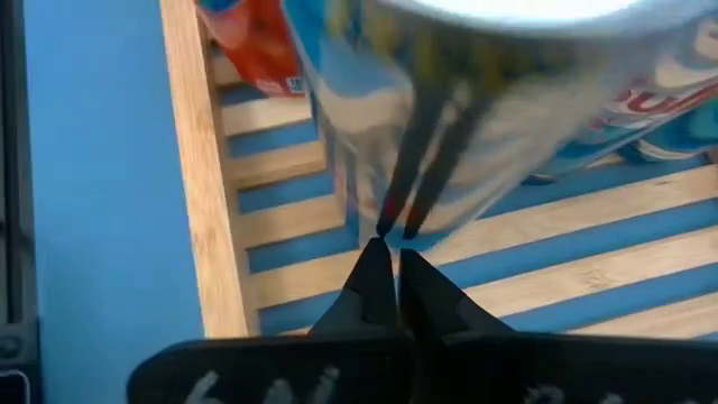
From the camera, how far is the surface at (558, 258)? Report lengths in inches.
Around 6.2 inches.
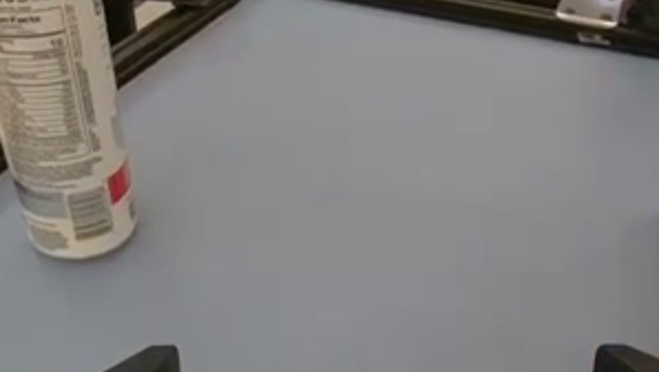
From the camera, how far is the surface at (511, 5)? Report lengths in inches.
Around 27.3 inches.
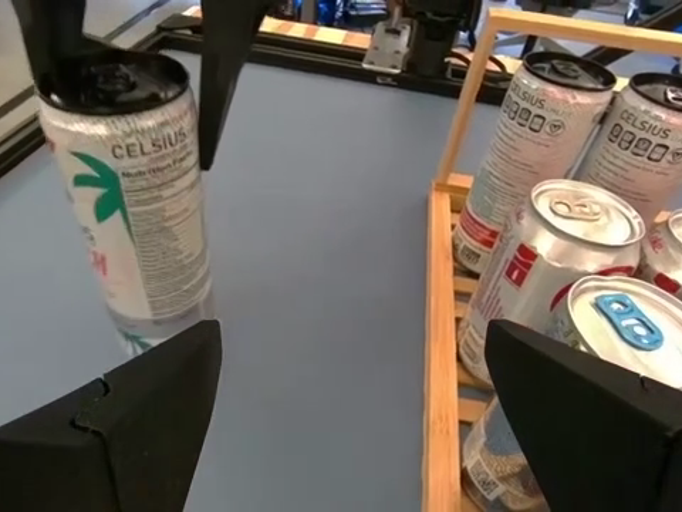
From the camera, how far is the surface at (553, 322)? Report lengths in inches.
Around 7.5 inches.
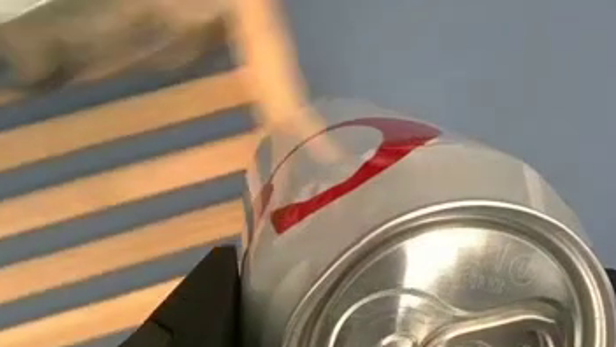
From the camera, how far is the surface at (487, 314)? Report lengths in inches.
Around 3.0 inches.
